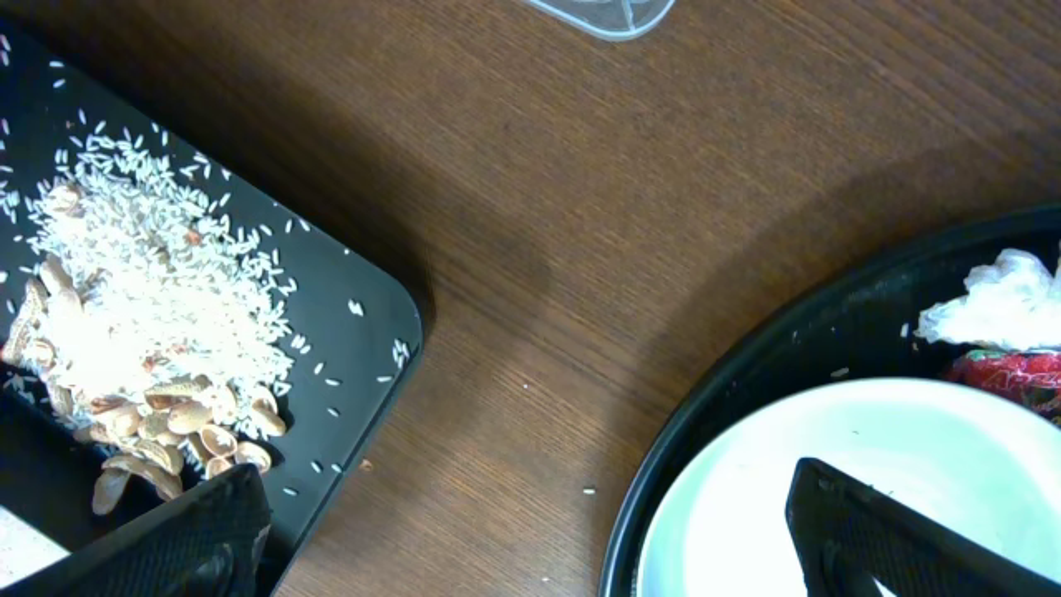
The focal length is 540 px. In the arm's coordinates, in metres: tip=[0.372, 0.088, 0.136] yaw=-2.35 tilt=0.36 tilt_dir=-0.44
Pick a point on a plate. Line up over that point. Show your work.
Plate: pixel (937, 441)
Spot straight below the gripper: (570, 338)
Offset right in the image: about 0.149 m
Offset up in the image: about -0.037 m
Image right, in the arm's axes = (cos(yaw), sin(yaw)) = (cos(-2.35), sin(-2.35)) = (-0.703, -0.711)
Image up, in the arm's axes = (-sin(yaw), cos(yaw)) = (0.711, -0.703)
Move = offset right * image right + offset up * image up = 0.149 * (-0.703, -0.711) + (-0.037) * (0.711, -0.703) = (-0.131, -0.080) m
New position = tip + move = (0.372, 0.088) + (-0.131, -0.080) = (0.241, 0.008) m
Length of the move = sqrt((-0.131)^2 + (-0.080)^2) = 0.153 m
Already lined up (within 0.02 m)? 0.153 >= 0.02, so no
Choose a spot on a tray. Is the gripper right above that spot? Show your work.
Tray: pixel (831, 334)
Spot straight below the gripper: (570, 338)
Offset right in the image: about 0.105 m
Offset up in the image: about 0.006 m
Image right, in the arm's axes = (cos(yaw), sin(yaw)) = (cos(-2.35), sin(-2.35)) = (-0.703, -0.711)
Image up, in the arm's axes = (-sin(yaw), cos(yaw)) = (0.711, -0.703)
Move = offset right * image right + offset up * image up = 0.105 * (-0.703, -0.711) + 0.006 * (0.711, -0.703) = (-0.070, -0.079) m
New position = tip + move = (0.372, 0.088) + (-0.070, -0.079) = (0.302, 0.009) m
Length of the move = sqrt((-0.070)^2 + (-0.079)^2) = 0.106 m
Lined up (within 0.02 m)? 0.106 >= 0.02, so no
